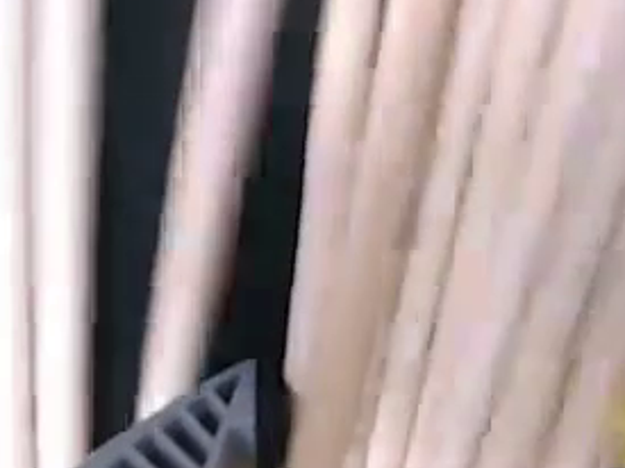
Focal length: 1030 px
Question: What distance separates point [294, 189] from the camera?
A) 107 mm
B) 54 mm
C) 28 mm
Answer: A) 107 mm

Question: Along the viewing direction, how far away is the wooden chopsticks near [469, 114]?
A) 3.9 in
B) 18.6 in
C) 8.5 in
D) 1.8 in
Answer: A) 3.9 in

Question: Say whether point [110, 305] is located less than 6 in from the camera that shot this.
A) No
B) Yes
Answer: B) Yes

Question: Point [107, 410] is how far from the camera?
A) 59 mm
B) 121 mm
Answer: B) 121 mm

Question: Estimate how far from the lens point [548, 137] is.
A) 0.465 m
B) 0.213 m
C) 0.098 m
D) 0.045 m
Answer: C) 0.098 m

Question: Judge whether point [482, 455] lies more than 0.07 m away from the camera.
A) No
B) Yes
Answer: B) Yes

